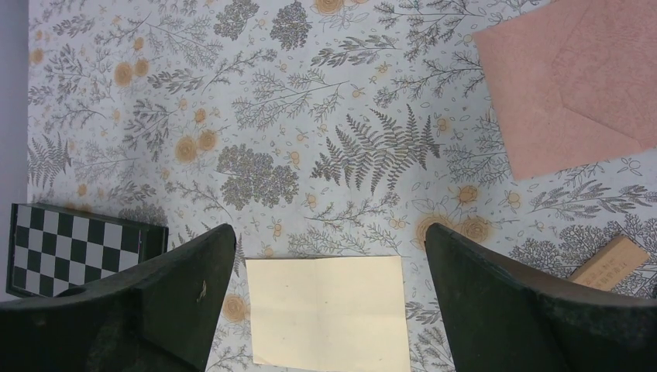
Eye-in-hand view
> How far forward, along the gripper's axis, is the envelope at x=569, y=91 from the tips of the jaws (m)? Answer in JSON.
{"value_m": 0.204}
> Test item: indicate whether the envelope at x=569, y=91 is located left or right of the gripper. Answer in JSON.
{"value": "right"}
